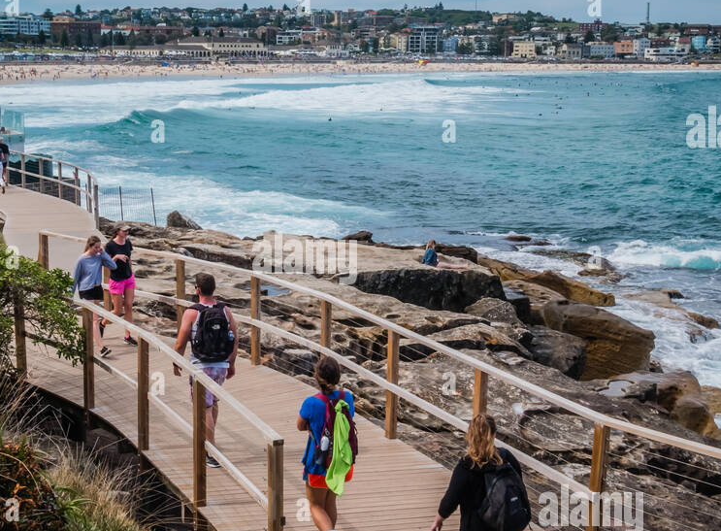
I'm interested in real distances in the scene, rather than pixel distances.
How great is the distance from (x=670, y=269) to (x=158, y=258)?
1942 centimetres

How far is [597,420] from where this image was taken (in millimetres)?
6586

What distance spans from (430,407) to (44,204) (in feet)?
57.2

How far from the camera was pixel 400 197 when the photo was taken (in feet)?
153

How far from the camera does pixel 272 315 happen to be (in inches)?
611

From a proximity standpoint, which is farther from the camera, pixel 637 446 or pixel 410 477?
pixel 637 446

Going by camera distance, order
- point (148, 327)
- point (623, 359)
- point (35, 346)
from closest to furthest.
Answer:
point (35, 346), point (148, 327), point (623, 359)

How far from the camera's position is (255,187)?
48160mm

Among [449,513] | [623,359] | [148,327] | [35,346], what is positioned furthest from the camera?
[623,359]

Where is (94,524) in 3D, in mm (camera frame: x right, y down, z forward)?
(-1741, 1697, 6170)

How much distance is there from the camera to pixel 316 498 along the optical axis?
666 cm

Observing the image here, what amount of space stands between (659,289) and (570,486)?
2314 centimetres

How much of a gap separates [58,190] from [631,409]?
17926 millimetres

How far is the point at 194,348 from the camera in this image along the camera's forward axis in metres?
8.32

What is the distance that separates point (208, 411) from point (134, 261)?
11.0m

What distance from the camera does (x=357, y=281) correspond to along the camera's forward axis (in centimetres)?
1941

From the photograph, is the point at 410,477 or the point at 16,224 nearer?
the point at 410,477

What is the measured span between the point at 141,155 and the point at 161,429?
169 feet

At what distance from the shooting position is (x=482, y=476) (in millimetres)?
5701

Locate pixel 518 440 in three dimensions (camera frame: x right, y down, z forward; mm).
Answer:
(1726, 1913, 10596)

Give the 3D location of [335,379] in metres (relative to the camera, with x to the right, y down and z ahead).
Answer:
(-0.17, 0.78, 6.56)

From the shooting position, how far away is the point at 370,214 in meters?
41.3

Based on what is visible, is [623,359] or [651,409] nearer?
[651,409]
